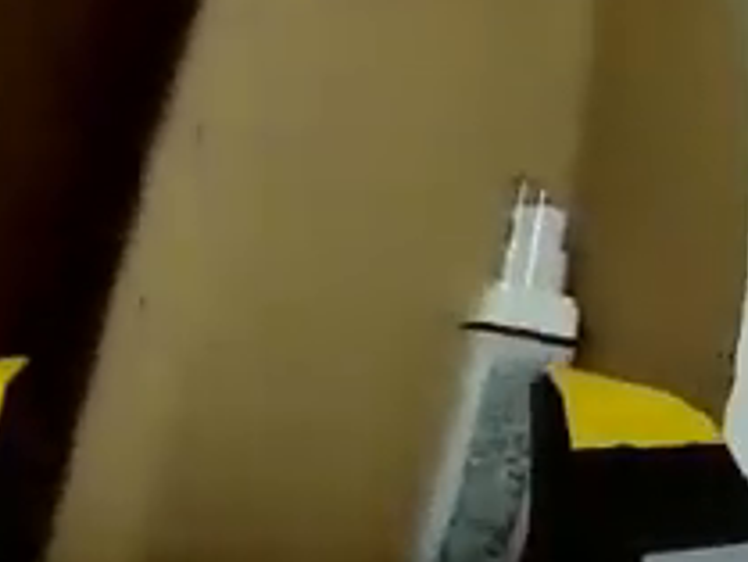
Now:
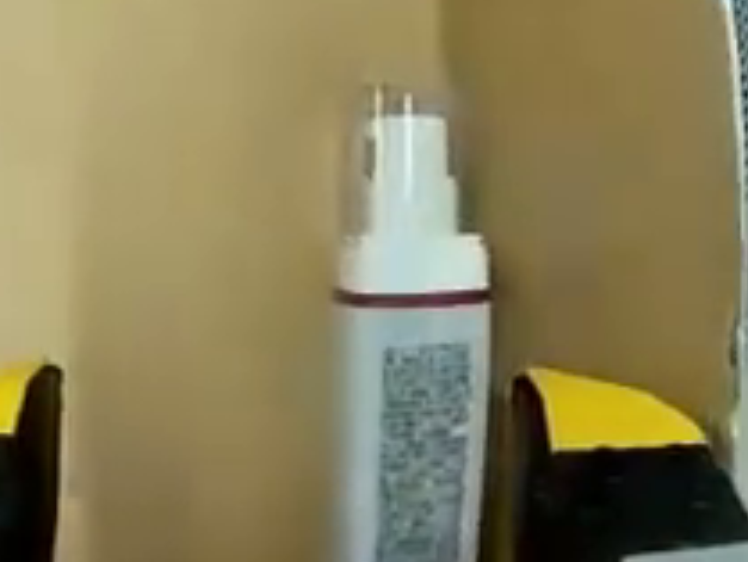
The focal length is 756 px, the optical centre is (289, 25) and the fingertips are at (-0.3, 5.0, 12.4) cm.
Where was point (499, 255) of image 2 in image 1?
[587, 316]
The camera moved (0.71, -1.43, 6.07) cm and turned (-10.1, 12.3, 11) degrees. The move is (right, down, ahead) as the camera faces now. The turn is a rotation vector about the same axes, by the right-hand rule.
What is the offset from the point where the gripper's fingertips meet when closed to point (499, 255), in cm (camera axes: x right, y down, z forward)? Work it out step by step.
Same point in image 1: (587, 316)
Lens distortion: too large to triangulate
Depth by eye: about 13.9 cm
Right of the camera: about 4.1 cm
Down from the camera: about 4.5 cm
From the fingertips = (right, down, depth) - fingertips = (4.1, 4.5, 13.9) - (-0.3, 5.0, 12.4) = (4.4, -0.5, 1.5) cm
Between the fingers? maybe
